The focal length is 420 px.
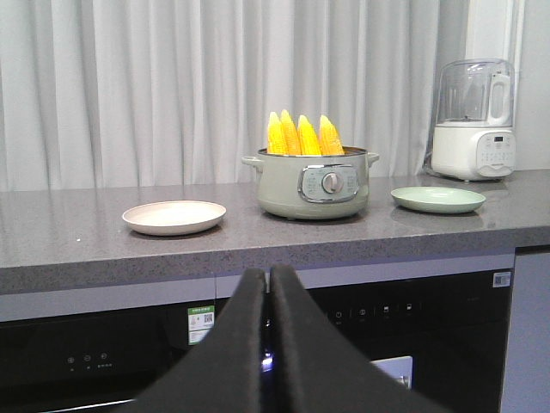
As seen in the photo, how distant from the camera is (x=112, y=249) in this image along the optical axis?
704 mm

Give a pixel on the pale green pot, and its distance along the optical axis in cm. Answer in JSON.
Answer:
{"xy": [314, 184], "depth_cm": 80.9}

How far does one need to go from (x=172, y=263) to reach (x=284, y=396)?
62.9 centimetres

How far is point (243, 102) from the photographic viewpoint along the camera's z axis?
1.28 meters

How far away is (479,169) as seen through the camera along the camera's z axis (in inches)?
49.77

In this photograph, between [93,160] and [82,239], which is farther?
[93,160]

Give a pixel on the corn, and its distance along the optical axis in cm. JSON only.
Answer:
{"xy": [301, 134], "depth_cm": 100.5}

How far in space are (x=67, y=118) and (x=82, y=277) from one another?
2.273 ft

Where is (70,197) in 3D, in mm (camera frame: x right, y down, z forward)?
(-512, 21, 1124)

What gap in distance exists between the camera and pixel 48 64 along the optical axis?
1185mm

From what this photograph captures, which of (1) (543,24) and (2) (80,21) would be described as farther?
(1) (543,24)

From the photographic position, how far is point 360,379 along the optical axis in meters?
0.07

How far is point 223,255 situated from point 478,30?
4.064 ft

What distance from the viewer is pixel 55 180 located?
48.91 inches

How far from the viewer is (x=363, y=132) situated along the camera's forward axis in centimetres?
137.6

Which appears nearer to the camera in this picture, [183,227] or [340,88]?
[183,227]

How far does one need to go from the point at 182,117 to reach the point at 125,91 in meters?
0.17

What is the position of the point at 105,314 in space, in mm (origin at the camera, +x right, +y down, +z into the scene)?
(-254, 199, 683)

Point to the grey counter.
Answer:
[70,237]

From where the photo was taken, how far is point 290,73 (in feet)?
4.25
